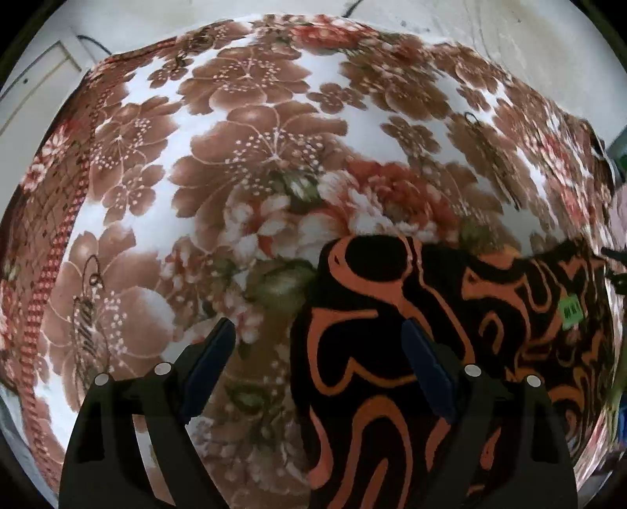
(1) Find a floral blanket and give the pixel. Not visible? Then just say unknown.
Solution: [243, 165]
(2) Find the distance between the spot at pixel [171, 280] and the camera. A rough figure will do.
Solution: 7 inches
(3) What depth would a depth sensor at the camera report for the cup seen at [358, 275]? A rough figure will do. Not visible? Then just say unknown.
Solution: unknown
